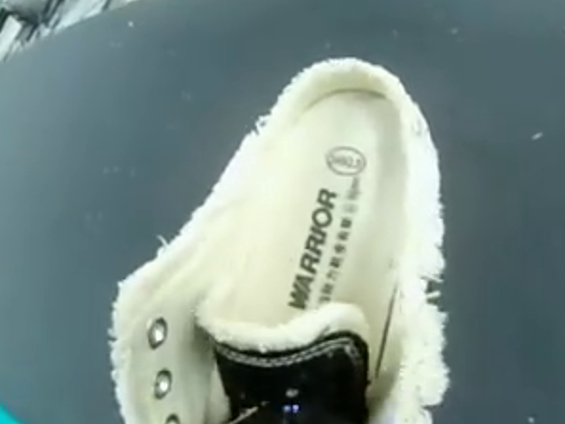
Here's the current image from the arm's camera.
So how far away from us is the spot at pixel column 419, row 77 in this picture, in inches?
About 7.6 inches.

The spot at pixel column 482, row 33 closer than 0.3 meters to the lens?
Yes.

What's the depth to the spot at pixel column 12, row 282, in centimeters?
About 28.5 centimeters.

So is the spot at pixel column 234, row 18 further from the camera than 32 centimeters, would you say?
No.

